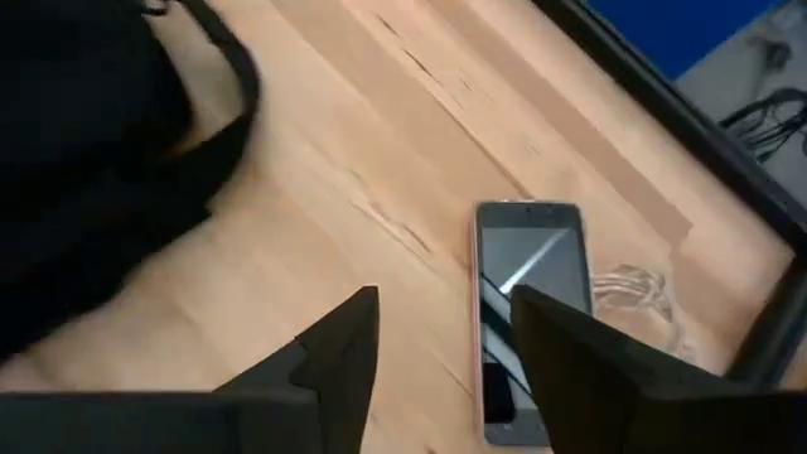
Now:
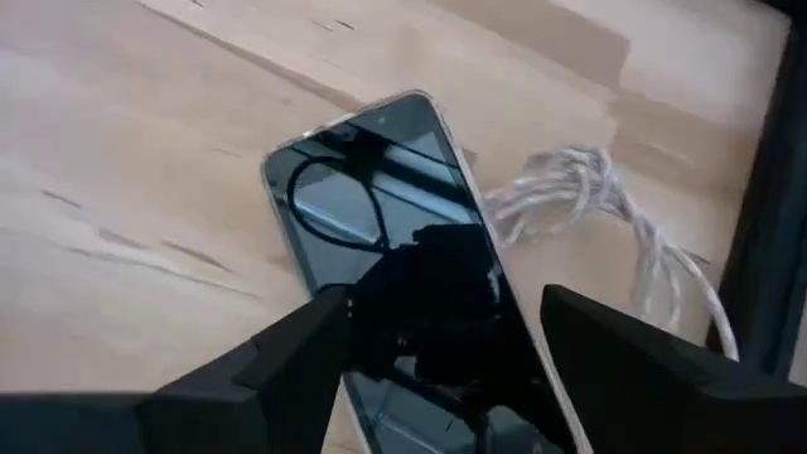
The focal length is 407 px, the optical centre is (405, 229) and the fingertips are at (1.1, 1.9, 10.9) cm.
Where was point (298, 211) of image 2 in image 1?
[484, 239]
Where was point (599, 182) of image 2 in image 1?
[659, 292]
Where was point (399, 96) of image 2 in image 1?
[562, 202]
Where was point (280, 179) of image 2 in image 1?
[481, 218]
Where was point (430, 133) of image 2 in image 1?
[573, 229]
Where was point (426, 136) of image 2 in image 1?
[571, 230]
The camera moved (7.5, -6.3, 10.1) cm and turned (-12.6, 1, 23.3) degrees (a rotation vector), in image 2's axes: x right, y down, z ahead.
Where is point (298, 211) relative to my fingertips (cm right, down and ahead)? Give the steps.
Match in image 1: (484, 239)
Lens distortion: small
With the camera's turn undone = (484, 239) rotated by (12.6, -1, -23.3) degrees = (458, 119)
Shift in x = 458 - 298 = 160 px
Pixels from centre = 458 - 405 = 53 px
Depth = (focal length * move right - pixels from centre * move ahead) / shift = (407 * 7.5 - 53 * 10.1) / 160 = (3052.5 - 535.3) / 160 = 2517.2 / 160 = 15.7 cm
Right of the camera = (x - centre x) * depth / focal length = (298 - 405) * 15.7 / 407 = -4.1 cm
Down from the camera = (y - centre y) * depth / focal length = (211 - 229) * 15.7 / 407 = -0.7 cm
Offset = (right, down, depth) - fingertips = (-4.1, -0.7, 15.7) - (1.1, 1.9, 10.9) = (-5.2, -2.6, 4.8) cm
Is that point where the fingertips would close? no
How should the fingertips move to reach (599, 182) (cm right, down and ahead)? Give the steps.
Match in image 1: (659, 292)
Lens distortion: small
With the camera's turn undone = (659, 292) rotated by (12.6, -1, -23.3) degrees = (640, 99)
Shift in y = 99 - 182 = -83 px
Pixels from centre = 99 - 229 = -130 px
Depth = (focal length * move down - pixels from centre * move ahead) / shift = (407 * (-6.3) - (-130) * 10.1) / (-83) = (-2564.1 - (-1313)) / (-83) = -1251.1 / (-83) = 15.1 cm
Right of the camera = (x - centre x) * depth / focal length = (599 - 405) * 15.1 / 407 = 7.2 cm
Down from the camera = (y - centre y) * depth / focal length = (182 - 229) * 15.1 / 407 = -1.7 cm
Offset = (right, down, depth) - fingertips = (7.2, -1.7, 15.1) - (1.1, 1.9, 10.9) = (6.1, -3.6, 4.2) cm
Is that point where the fingertips would close? no
